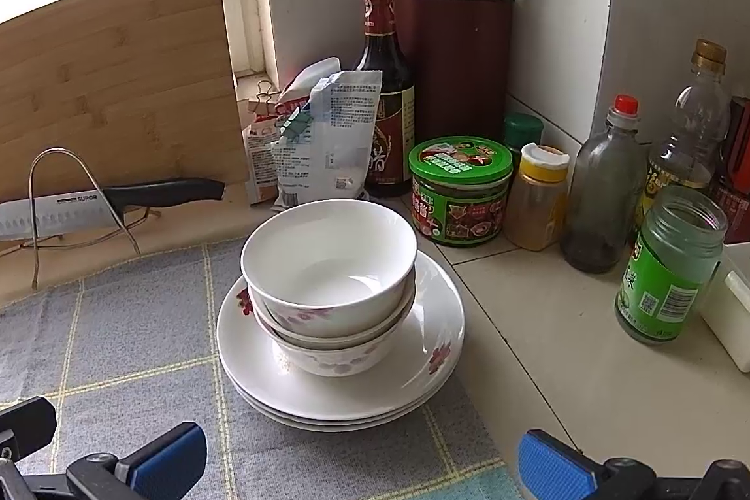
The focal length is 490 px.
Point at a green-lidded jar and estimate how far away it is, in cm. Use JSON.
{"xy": [458, 191], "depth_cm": 43.0}
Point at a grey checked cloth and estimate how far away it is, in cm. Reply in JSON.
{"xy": [132, 340], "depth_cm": 40.4}
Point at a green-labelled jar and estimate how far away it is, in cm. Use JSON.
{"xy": [668, 267], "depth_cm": 32.0}
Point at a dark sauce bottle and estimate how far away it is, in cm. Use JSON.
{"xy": [389, 93], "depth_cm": 45.5}
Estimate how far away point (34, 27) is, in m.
0.352
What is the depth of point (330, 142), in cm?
47.9
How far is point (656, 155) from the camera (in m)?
0.390
